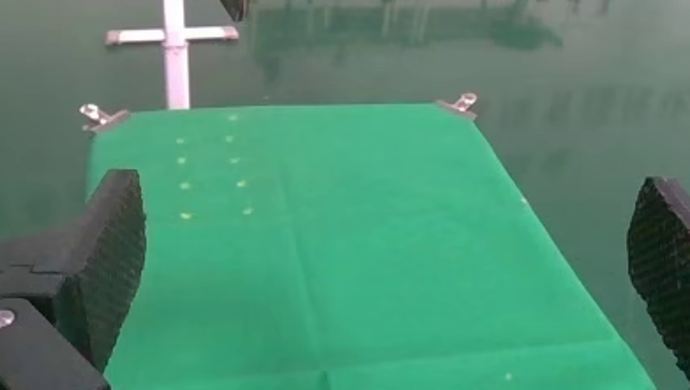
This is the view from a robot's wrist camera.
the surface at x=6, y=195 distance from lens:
2259 millimetres
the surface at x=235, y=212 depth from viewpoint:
1091 millimetres
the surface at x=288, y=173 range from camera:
1165 millimetres
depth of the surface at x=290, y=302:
948 millimetres
